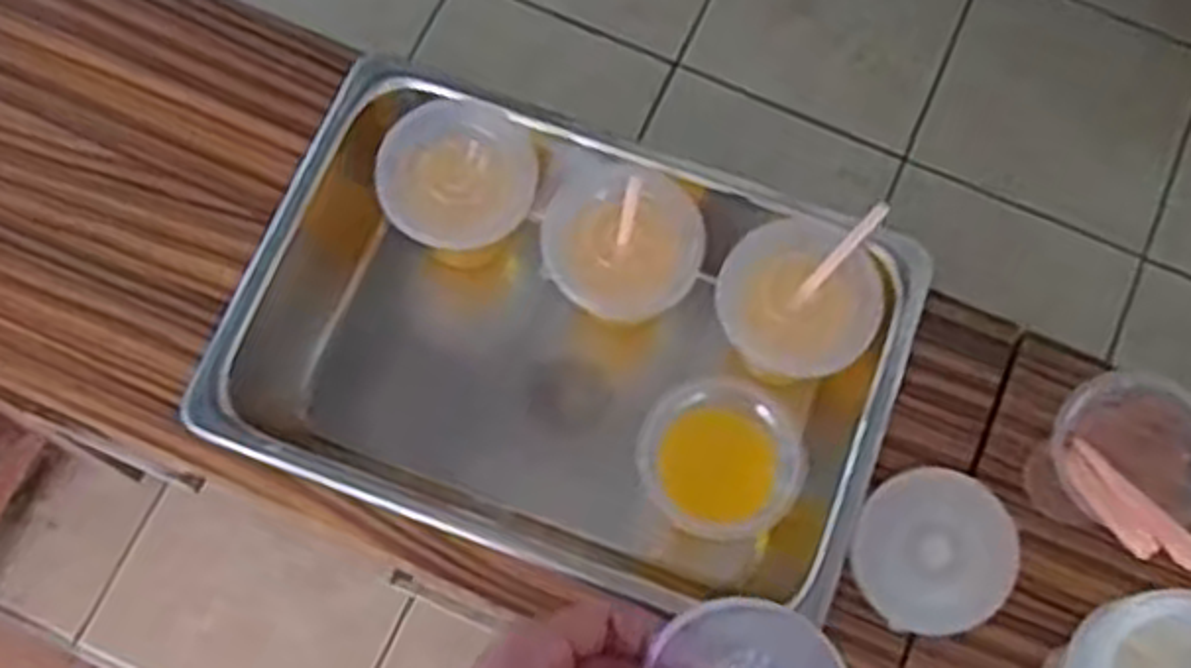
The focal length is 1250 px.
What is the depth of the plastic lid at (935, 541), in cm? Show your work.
Endpoints: (849, 552), (1020, 552)
Actual size ≈ 10.0 cm
Apparent size = 1020 - 849 = 171 px
Depth = focal length * actual size / apparent size = 1250 * 10.0 / 171 = 73.1 cm
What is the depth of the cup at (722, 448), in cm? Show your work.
Endpoints: (636, 457), (807, 457)
Actual size ≈ 9.7 cm
Apparent size = 807 - 636 = 171 px
Depth = focal length * actual size / apparent size = 1250 * 9.7 / 171 = 70.9 cm
